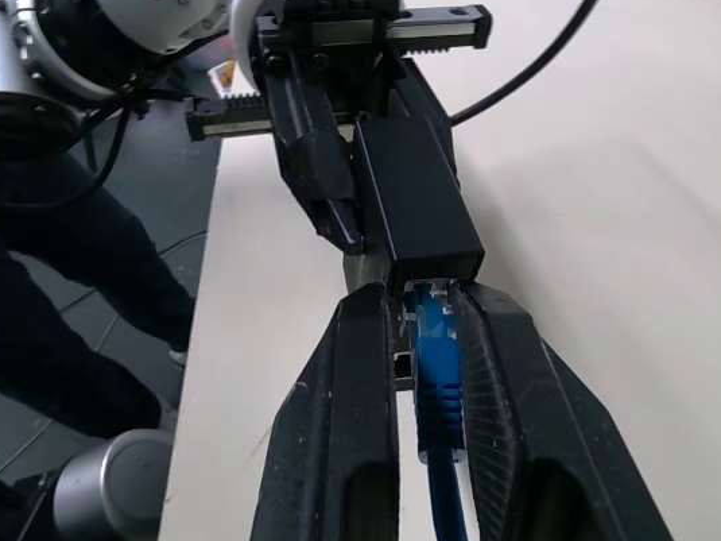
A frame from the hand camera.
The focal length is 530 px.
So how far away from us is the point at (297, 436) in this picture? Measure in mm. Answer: About 64 mm.
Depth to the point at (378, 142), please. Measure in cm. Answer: 11.1 cm from the camera.
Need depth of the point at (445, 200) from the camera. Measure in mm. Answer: About 103 mm.
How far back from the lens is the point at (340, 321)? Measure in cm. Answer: About 8.0 cm.
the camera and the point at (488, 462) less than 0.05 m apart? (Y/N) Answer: N
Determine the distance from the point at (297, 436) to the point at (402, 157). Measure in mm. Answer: Looks like 64 mm.
